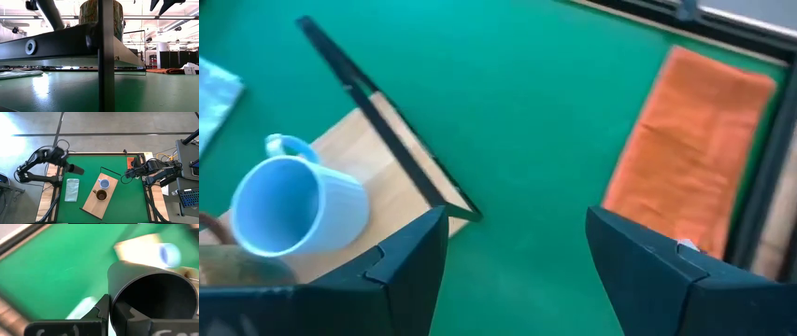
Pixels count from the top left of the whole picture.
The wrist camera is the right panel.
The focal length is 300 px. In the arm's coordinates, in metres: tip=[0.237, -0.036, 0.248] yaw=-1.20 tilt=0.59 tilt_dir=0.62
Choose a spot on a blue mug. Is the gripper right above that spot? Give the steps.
Blue mug: at (292, 207)
Where the gripper would land: (541, 230)
Gap right in the picture ≈ -0.257 m
Gap up in the picture ≈ 0.021 m
Picture right, in the arm's axes = (cos(yaw), sin(yaw)) = (cos(-1.20), sin(-1.20)) = (0.362, -0.932)
Picture up, in the arm's axes = (-sin(yaw), cos(yaw)) = (0.932, 0.362)
Move = gap right · picture right + gap up · picture up = -0.257 · (0.362, -0.932) + 0.021 · (0.932, 0.362) = (-0.073, 0.247) m
Goal = tip + move = (0.237, -0.036) + (-0.073, 0.247) = (0.164, 0.211) m
Distance to move = √((-0.073)² + 0.247²) = 0.258 m
Lined up (within 0.02 m)? 0.258 ≥ 0.02, so no
